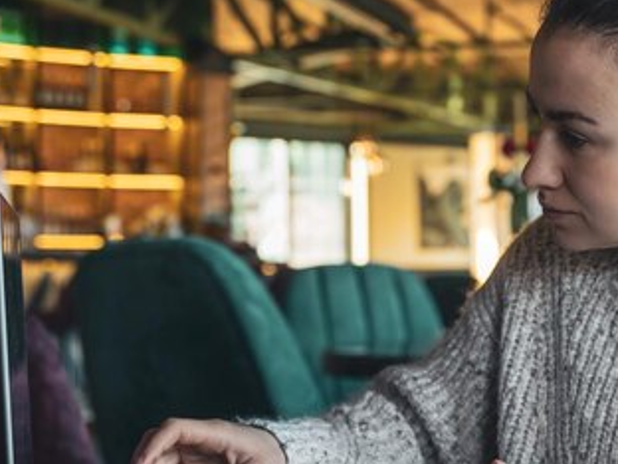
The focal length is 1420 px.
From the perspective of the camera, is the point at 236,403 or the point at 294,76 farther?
the point at 294,76

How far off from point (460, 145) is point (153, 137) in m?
10.1

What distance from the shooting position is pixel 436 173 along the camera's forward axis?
21.4 meters

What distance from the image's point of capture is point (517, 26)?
14044 mm

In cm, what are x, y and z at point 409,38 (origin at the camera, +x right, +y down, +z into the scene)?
(97, -186, 1376)

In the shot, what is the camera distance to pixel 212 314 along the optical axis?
220 centimetres

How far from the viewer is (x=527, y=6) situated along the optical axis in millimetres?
13256

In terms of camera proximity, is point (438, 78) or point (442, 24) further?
point (438, 78)

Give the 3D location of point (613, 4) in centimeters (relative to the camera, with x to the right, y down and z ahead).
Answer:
(25, -19, 118)

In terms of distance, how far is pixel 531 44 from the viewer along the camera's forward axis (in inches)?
47.8

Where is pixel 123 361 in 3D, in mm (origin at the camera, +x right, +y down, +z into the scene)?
(-303, 213, 2367)

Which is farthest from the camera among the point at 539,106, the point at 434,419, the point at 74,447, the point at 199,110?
the point at 199,110

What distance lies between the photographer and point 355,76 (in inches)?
670

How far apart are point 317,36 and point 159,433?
41.0ft

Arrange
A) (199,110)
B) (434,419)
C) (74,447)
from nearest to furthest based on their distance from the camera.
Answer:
1. (434,419)
2. (74,447)
3. (199,110)

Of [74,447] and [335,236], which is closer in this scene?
[74,447]

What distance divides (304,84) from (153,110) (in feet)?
12.5

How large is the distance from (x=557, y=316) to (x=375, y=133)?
755 inches

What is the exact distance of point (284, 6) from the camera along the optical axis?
43.9 ft

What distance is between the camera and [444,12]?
13892 millimetres

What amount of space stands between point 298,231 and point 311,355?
53.6 ft

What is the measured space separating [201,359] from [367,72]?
14.7 metres

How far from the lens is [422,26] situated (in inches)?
595
